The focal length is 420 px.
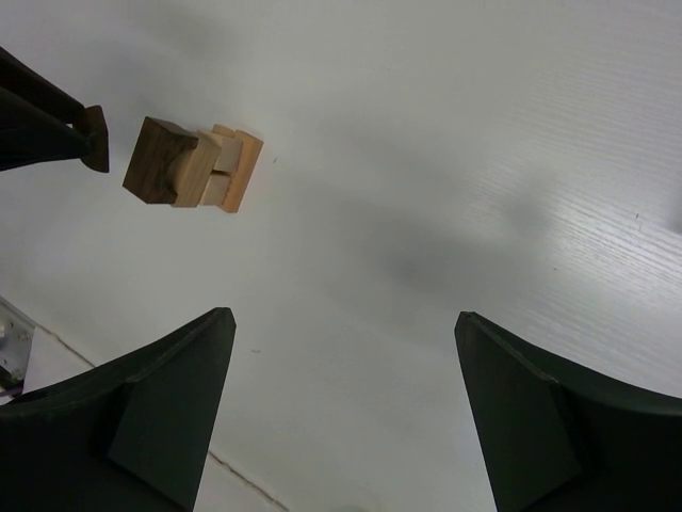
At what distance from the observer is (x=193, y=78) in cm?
41.3

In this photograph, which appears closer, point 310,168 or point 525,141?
point 525,141

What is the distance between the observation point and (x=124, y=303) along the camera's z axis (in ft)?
1.594

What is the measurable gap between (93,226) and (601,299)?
525 millimetres

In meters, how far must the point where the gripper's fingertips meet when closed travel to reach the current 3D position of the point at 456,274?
0.212

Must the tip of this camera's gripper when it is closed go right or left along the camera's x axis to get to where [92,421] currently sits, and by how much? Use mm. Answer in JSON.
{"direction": "left", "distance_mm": 40}

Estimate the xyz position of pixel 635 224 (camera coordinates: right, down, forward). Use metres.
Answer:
(0.201, -0.026, 0.290)

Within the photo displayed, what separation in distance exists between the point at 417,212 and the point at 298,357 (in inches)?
7.06

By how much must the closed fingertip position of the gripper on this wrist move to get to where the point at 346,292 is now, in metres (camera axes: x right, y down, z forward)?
(0.001, 0.007, 0.229)

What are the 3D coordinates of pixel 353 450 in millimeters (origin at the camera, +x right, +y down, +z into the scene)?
(4, 179, 395)

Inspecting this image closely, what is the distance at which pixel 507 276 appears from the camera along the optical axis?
0.326 m

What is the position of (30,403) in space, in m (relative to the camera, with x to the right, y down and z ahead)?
(-0.053, 0.024, 0.069)

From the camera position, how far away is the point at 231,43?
0.393 metres

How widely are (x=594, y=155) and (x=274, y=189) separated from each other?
263 millimetres

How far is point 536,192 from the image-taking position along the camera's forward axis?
311 millimetres

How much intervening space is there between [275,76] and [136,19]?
0.182 m

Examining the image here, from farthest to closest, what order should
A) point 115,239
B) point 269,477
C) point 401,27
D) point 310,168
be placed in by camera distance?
point 115,239 → point 269,477 → point 310,168 → point 401,27

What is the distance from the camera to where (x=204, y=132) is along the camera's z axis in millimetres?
363

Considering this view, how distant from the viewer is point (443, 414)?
358mm

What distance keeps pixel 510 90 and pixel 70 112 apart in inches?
12.12

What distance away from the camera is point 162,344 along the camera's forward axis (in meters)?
0.107

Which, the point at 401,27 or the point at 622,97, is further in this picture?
the point at 401,27

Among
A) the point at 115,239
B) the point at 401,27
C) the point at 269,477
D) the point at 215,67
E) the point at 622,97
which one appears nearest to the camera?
the point at 622,97

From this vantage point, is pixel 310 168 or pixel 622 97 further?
pixel 310 168

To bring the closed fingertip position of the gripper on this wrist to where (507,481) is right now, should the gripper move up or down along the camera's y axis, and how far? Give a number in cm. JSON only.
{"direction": "down", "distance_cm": 3.3}

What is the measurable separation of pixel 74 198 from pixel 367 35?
1.290ft

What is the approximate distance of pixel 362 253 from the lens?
1.208 ft
